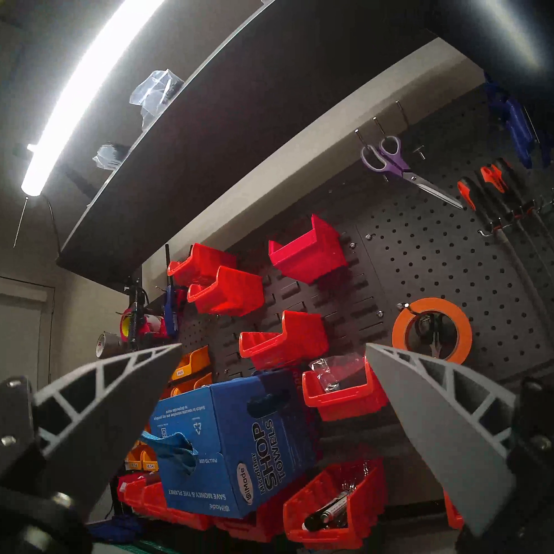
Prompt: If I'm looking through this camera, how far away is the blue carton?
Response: approx. 38.1 centimeters

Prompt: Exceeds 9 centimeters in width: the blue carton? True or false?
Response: true

